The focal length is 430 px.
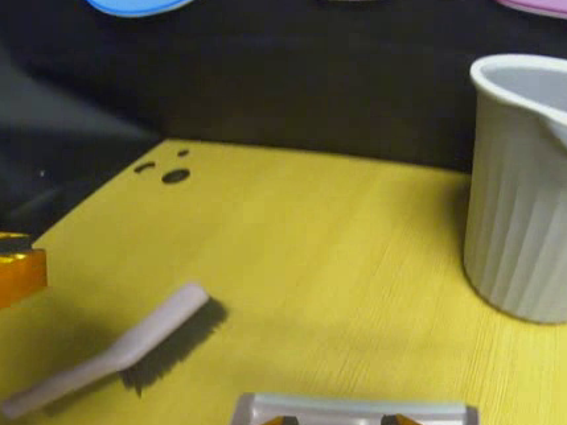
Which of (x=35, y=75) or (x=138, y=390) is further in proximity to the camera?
(x=35, y=75)

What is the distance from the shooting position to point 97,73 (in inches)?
26.64

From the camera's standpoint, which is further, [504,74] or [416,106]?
[416,106]

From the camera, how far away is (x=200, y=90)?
0.646 m

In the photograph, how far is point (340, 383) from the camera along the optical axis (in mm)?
354

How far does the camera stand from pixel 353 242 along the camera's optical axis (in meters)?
0.519

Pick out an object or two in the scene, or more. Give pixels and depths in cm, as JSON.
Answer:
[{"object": "black cloth wall", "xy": [274, 77], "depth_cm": 57.4}]

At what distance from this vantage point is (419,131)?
54.8 cm

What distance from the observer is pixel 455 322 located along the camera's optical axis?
39.4cm

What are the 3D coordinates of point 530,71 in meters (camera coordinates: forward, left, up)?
(0.343, -0.236, 0.164)

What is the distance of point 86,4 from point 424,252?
0.657 m

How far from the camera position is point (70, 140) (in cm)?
78.3

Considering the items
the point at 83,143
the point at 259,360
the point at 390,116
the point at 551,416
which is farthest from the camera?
the point at 83,143

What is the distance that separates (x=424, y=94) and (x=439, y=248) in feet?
0.736

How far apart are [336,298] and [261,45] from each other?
0.389 meters

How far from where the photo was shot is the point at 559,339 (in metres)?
0.345

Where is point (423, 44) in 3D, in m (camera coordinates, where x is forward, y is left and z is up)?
(0.445, -0.159, 0.230)

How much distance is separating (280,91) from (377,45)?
0.169m
